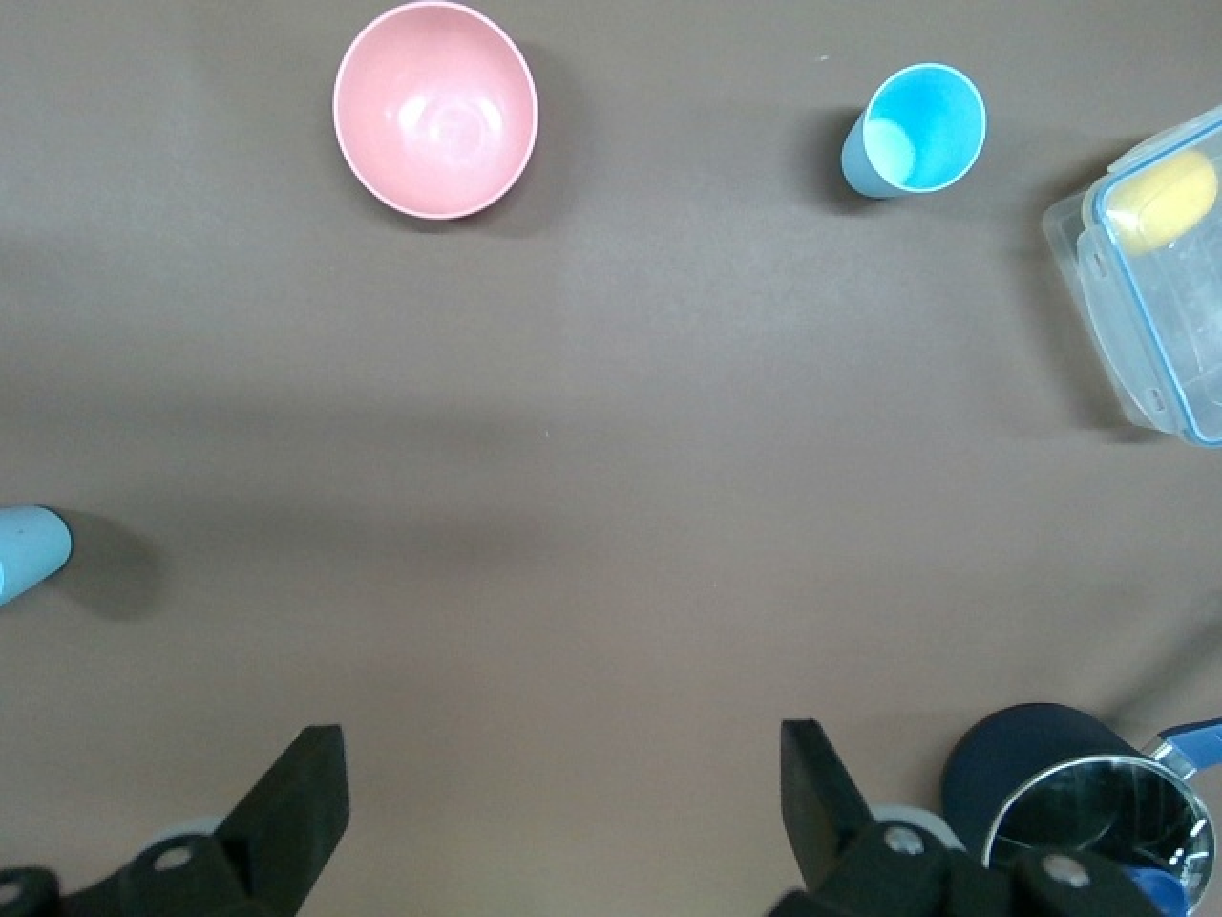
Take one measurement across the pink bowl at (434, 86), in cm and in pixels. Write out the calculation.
Actual size ~ 13.3 cm
Opposite edges: (335, 109), (537, 109)
Size in the image = 537 - 335 = 202 px
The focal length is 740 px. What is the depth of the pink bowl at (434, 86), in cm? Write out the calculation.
Depth = focal length * actual size / size in the image = 740 * 13.3 / 202 = 48.7 cm
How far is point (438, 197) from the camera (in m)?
0.514
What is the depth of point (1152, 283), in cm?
48.2
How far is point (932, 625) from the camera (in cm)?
59.6
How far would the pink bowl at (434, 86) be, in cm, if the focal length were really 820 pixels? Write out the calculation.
Depth = focal length * actual size / size in the image = 820 * 13.3 / 202 = 54.0 cm
